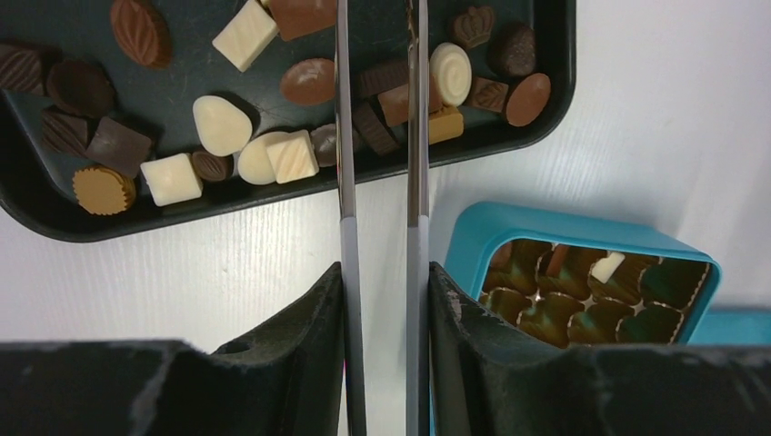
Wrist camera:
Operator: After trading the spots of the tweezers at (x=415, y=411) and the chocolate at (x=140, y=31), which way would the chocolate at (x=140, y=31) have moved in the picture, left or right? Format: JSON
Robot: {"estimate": "right"}
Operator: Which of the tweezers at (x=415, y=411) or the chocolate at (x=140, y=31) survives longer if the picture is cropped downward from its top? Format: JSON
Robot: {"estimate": "the tweezers"}
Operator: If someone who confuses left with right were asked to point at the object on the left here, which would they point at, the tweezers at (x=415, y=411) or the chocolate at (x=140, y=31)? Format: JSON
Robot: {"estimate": "the tweezers"}
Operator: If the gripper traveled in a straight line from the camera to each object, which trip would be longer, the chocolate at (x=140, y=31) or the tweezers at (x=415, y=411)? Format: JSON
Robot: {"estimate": "the chocolate"}
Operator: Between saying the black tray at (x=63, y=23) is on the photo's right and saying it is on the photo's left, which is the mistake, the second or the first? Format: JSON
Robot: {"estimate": "the first"}
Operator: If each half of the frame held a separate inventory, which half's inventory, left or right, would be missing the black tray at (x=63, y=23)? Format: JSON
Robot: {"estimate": "right"}
